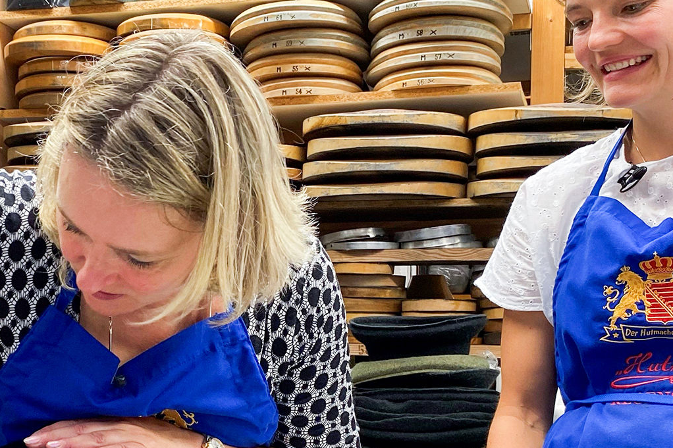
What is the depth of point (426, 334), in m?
2.227
